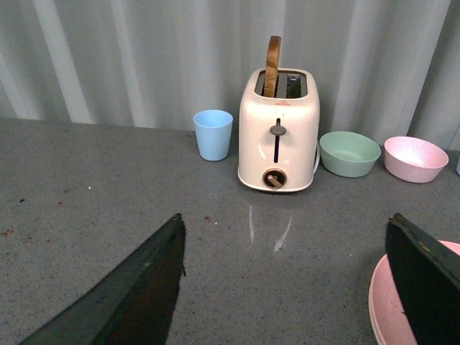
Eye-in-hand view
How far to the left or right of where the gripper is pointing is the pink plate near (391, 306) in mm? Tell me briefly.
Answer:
Estimate: 151 millimeters right.
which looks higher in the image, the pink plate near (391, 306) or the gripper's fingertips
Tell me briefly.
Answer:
The gripper's fingertips are higher in the image.
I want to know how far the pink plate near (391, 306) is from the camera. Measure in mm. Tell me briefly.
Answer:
370 millimeters or so.
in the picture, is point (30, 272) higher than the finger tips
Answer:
No.
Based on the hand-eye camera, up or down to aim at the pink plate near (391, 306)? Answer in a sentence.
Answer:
It has to go down to point at the pink plate near (391, 306).
